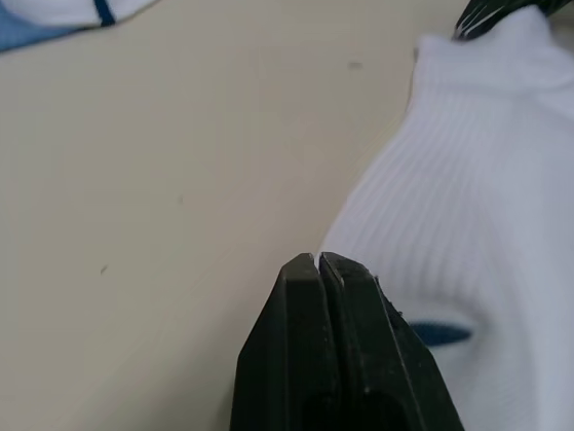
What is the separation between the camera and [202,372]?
9.4cm

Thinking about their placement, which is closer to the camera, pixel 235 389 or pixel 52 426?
pixel 235 389

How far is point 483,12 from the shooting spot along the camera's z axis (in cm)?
19.8

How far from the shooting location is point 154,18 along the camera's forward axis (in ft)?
0.77

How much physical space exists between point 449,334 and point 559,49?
16.9cm

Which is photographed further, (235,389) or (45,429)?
(45,429)

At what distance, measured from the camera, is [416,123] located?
0.16m

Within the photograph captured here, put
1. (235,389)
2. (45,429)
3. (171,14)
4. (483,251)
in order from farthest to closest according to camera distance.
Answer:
1. (171,14)
2. (483,251)
3. (45,429)
4. (235,389)

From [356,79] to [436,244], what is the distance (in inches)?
4.17

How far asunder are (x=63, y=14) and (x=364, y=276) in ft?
0.73

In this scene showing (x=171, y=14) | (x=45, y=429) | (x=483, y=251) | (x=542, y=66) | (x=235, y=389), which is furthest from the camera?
(x=171, y=14)

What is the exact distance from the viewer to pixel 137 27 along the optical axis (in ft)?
0.75

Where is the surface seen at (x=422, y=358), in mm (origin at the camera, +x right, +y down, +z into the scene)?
(21, 22, 63)

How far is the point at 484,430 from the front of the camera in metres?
0.08

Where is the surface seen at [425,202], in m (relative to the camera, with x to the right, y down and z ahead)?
(0.043, -0.004, 0.127)

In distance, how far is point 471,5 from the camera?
20.4 centimetres

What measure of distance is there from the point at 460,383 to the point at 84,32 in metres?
0.24

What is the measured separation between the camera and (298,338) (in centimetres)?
6.3

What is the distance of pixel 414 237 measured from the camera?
4.55 inches

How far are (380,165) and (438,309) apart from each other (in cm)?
5.5

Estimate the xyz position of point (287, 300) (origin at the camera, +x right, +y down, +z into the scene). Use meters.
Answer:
(0.000, 0.015, 0.070)

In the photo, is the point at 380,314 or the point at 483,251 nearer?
the point at 380,314
